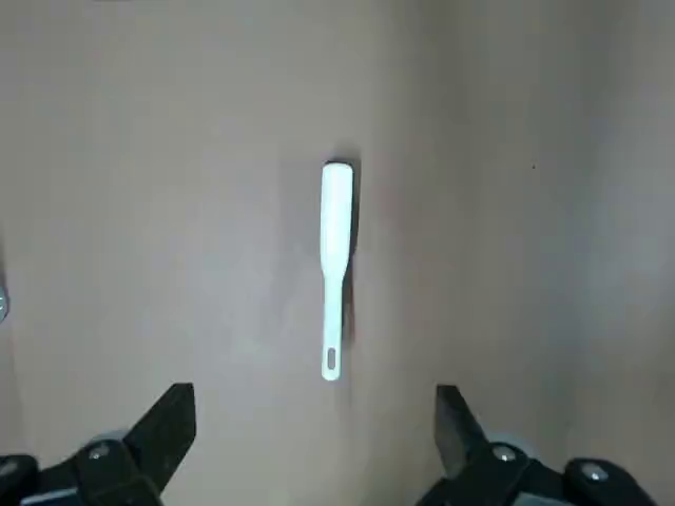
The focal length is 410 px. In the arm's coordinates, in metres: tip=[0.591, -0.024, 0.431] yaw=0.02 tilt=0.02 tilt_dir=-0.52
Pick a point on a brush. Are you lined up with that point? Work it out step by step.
Brush: pixel (334, 266)
Going straight down, the gripper lands at: (332, 257)
Gap right in the picture ≈ 0.003 m
Gap up in the picture ≈ -0.013 m
Picture right, in the arm's axes = (cos(yaw), sin(yaw)) = (cos(0.02), sin(0.02)) = (1.000, 0.020)
Picture up, in the arm's axes = (-sin(yaw), cos(yaw)) = (-0.020, 1.000)
Move = gap right × picture right + gap up × picture up = 0.003 × (1.000, 0.020) + (-0.013) × (-0.020, 1.000) = (0.003, -0.013) m
New position = tip + move = (0.591, -0.024) + (0.003, -0.013) = (0.594, -0.037) m
Distance to move = √(0.003² + (-0.013)²) = 0.013 m
Lined up (within 0.02 m)? 0.013 < 0.02, so yes
